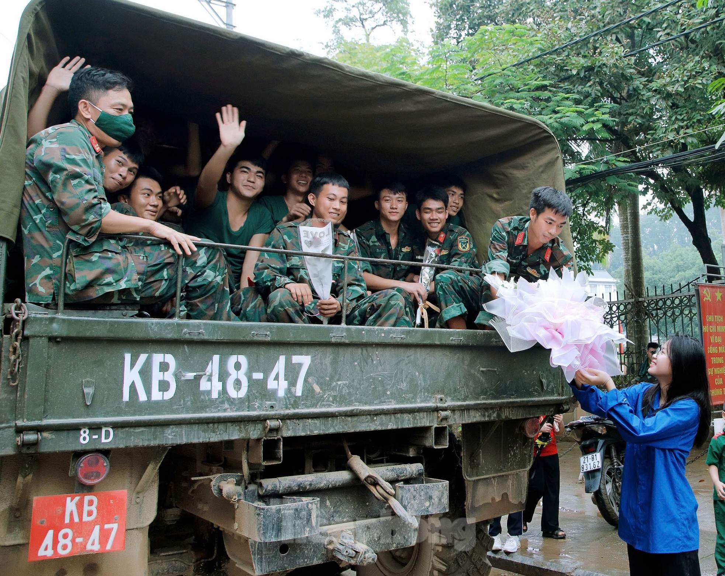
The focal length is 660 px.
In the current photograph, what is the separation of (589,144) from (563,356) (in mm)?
7501

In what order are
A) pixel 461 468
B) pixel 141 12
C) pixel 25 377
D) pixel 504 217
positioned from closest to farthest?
pixel 25 377 → pixel 141 12 → pixel 461 468 → pixel 504 217

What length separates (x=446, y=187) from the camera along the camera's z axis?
14.4 feet

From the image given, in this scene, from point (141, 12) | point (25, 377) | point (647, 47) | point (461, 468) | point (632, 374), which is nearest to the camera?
point (25, 377)

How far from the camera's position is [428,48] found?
11.4 metres

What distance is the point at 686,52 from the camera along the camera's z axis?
30.9 feet

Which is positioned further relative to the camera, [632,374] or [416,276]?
[632,374]

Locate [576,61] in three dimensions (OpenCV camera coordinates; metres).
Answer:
(2.96, -3.13, 9.13)

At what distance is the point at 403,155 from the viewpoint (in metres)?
4.24

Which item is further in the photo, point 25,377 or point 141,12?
point 141,12

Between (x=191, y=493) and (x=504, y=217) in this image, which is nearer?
(x=191, y=493)

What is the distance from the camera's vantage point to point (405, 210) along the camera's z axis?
446cm

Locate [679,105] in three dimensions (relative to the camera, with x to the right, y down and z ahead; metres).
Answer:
(4.44, -2.55, 9.24)

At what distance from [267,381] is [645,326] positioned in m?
9.23

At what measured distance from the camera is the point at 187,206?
4031 millimetres

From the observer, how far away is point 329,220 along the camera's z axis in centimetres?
383

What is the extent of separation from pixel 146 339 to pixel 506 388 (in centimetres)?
174

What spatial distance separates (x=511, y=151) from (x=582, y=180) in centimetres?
466

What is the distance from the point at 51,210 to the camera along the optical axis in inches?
94.0

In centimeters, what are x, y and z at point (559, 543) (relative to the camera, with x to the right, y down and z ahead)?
(156, 202, 523)

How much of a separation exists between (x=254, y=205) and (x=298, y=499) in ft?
7.61

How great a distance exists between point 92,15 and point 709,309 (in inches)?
269

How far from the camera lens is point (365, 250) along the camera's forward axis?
14.2 feet
